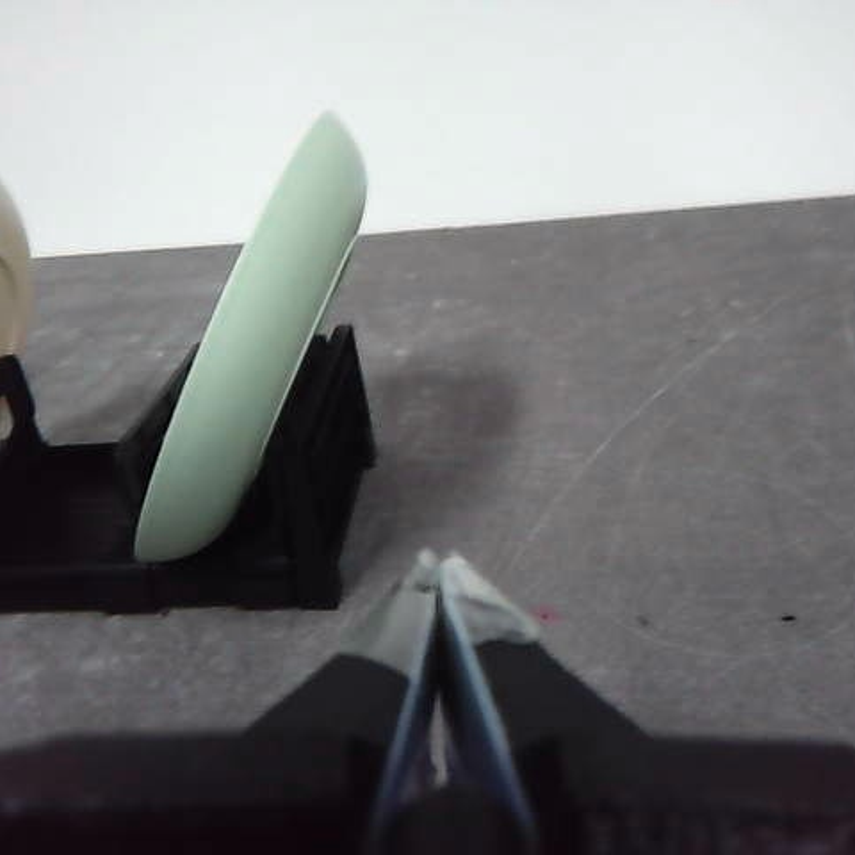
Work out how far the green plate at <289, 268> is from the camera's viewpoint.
roughly 25.8 centimeters

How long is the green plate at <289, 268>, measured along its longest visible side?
roughly 17.1 centimeters

